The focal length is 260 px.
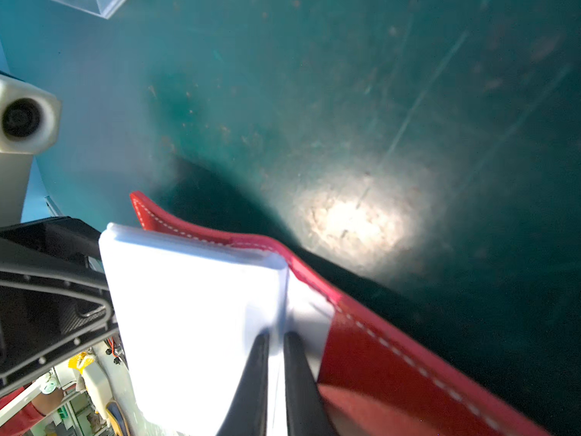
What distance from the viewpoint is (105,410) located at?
50.3cm

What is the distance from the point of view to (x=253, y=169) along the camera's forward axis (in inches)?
3.40

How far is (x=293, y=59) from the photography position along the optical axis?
66 millimetres

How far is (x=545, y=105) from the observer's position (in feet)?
0.142

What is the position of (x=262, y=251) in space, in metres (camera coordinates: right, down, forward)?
(-0.010, 0.010, 0.087)

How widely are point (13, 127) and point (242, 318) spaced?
13.0 centimetres

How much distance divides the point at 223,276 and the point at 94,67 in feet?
0.508

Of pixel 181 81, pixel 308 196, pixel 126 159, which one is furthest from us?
pixel 126 159

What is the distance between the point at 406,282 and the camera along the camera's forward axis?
0.065 m

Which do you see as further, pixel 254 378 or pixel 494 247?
pixel 254 378

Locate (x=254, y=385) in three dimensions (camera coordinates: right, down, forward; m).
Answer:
(-0.011, 0.045, 0.075)

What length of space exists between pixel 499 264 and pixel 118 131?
0.184 meters

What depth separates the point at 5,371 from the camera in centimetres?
11.0

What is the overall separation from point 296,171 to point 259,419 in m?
0.062

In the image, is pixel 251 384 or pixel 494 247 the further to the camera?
pixel 251 384

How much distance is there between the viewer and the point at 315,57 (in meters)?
0.063

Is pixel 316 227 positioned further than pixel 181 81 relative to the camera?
No

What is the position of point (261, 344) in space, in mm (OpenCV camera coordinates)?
(-10, 41, 91)

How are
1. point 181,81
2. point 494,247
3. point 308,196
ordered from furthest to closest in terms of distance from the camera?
1. point 181,81
2. point 308,196
3. point 494,247

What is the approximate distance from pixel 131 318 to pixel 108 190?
13.1 cm

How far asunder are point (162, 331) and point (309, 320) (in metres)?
0.063

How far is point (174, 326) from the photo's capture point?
0.332ft

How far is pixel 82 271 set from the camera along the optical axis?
0.120 m
